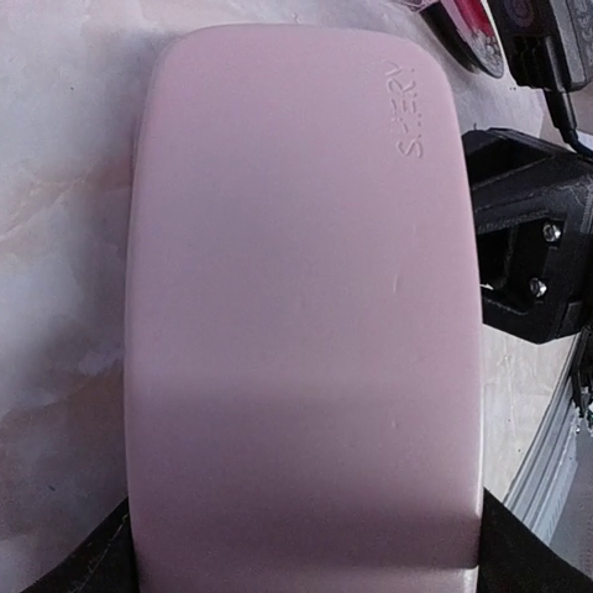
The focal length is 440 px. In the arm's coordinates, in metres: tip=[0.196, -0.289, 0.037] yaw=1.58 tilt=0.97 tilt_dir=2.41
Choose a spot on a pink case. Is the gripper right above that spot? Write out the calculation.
Pink case: at (304, 314)
Where the gripper would land: (306, 513)
Offset right in the image ≈ -0.017 m
Offset up in the image ≈ 0.044 m
Image right, in the arm's axes = (cos(yaw), sin(yaw)) = (cos(1.58), sin(1.58)) = (-0.009, 1.000)
Image up, in the arm's axes = (-sin(yaw), cos(yaw)) = (-1.000, -0.009)
Move = offset right × image right + offset up × image up = -0.017 × (-0.009, 1.000) + 0.044 × (-1.000, -0.009) = (-0.044, -0.017) m
New position = tip + move = (0.196, -0.289) + (-0.044, -0.017) = (0.152, -0.306) m
Length of the move = √((-0.044)² + (-0.017)²) = 0.047 m
Lined up (within 0.02 m)? 0.047 ≥ 0.02, so no
